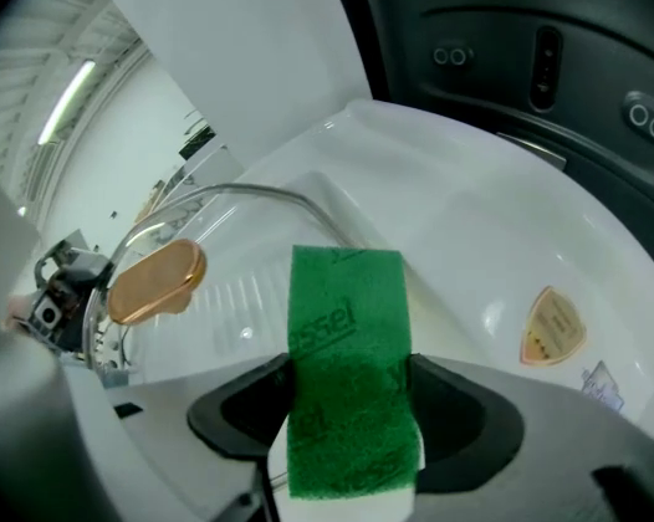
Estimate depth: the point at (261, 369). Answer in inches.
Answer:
approximately 2.9 in
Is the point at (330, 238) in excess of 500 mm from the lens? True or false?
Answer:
false
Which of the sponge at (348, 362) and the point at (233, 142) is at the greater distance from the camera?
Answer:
the point at (233, 142)
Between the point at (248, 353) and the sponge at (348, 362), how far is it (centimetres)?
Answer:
approximately 14.1 cm
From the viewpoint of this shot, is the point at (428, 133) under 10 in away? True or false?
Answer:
true
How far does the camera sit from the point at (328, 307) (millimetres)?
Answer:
approximately 97 mm
